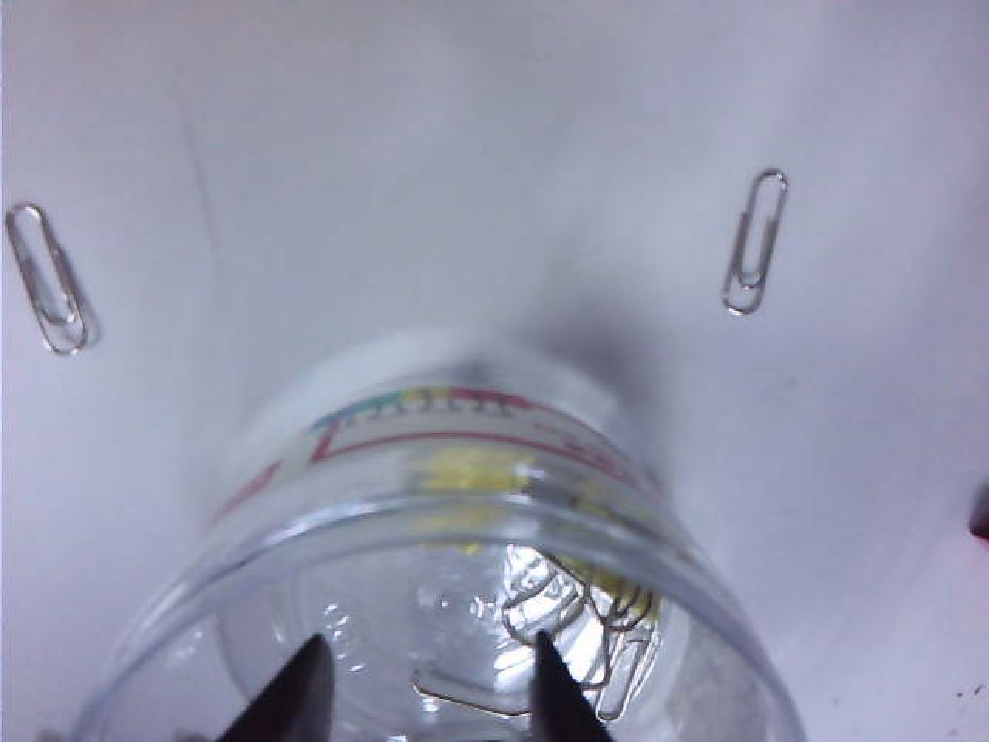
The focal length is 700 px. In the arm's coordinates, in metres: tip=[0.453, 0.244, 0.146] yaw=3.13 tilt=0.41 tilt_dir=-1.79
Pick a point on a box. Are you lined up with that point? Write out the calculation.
Box: at (465, 518)
Spot straight below the gripper: (441, 515)
Offset right in the picture ≈ 0.005 m
Offset up in the picture ≈ -0.001 m
Picture right, in the arm's axes = (cos(yaw), sin(yaw)) = (cos(3.13), sin(3.13)) = (-1.000, 0.012)
Picture up, in the arm's axes = (-sin(yaw), cos(yaw)) = (-0.012, -1.000)
Move = offset right * picture right + offset up * picture up = 0.005 * (-1.000, 0.012) + (-0.001) * (-0.012, -1.000) = (-0.005, 0.001) m
Target = tip + move = (0.453, 0.244) + (-0.005, 0.001) = (0.448, 0.245) m
Length of the move = sqrt((-0.005)^2 + 0.001^2) = 0.005 m
Lined up (within 0.02 m)? 0.005 < 0.02, so yes
